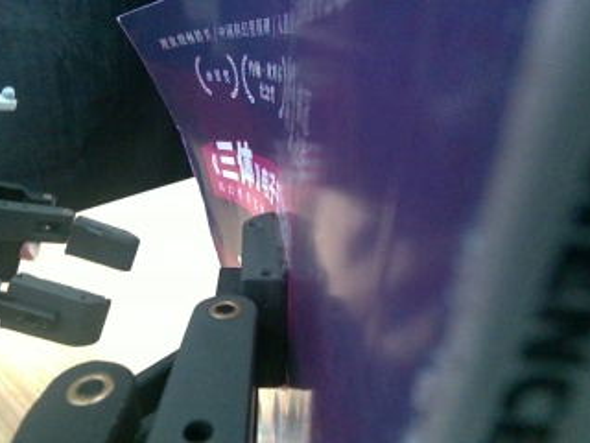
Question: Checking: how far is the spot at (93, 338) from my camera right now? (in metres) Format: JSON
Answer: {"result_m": 0.162}

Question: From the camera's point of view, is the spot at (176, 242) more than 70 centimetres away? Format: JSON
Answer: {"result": false}

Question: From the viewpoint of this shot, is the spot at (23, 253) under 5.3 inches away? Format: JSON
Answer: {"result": false}

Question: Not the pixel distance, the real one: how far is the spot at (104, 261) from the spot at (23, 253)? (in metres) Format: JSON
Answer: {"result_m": 0.044}

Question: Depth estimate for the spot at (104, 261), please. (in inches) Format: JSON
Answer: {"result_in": 9.4}

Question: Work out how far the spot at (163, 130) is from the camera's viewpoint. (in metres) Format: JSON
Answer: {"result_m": 1.411}

